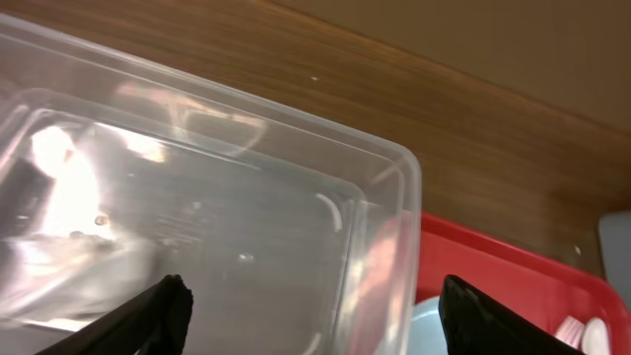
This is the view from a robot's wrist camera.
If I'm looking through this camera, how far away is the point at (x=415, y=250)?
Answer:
Its depth is about 8.0 in.
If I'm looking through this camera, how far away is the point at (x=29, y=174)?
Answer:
Its depth is about 9.9 in.
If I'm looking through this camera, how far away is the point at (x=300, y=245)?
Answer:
Its depth is about 11.3 in.
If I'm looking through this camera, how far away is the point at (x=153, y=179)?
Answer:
Its depth is about 10.8 in.
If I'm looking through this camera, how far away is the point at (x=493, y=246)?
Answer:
Its depth is about 13.0 in.
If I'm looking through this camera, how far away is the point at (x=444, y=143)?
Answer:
Its depth is about 14.6 in.
